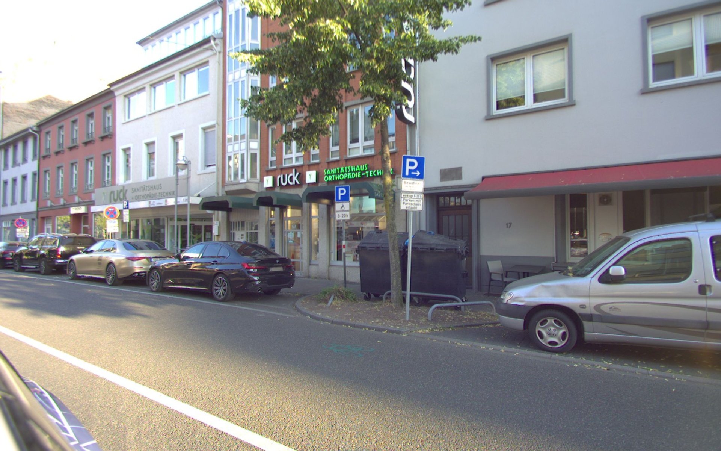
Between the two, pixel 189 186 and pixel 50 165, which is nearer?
pixel 189 186

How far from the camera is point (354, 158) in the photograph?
12.3m

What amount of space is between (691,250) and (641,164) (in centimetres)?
453

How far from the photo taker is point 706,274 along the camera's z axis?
13.8 ft

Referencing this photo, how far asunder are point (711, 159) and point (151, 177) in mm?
22102

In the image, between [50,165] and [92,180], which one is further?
[50,165]

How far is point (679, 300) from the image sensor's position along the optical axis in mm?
4278

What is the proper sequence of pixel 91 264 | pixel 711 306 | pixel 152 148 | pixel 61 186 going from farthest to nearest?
pixel 61 186, pixel 152 148, pixel 91 264, pixel 711 306

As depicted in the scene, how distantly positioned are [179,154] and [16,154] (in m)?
23.6

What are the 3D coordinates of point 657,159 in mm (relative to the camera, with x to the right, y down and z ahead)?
(6401, -1322, 7923)

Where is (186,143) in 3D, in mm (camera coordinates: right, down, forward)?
(-7981, -3712, 17710)

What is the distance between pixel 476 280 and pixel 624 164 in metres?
4.29

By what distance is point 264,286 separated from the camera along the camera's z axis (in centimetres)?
881

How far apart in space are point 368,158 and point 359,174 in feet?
2.02

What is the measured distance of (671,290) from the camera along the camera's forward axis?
435cm

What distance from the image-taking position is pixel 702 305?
418 cm

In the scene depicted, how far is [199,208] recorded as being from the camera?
14679mm

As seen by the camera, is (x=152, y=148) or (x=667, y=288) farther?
(x=152, y=148)

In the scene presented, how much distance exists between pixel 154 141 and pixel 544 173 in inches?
722

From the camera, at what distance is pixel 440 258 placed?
800cm

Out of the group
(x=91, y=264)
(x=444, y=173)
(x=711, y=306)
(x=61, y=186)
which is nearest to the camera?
(x=711, y=306)

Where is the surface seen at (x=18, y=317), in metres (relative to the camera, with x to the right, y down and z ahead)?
(-6.07, 1.64, 6.76)

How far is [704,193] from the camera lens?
7631 mm
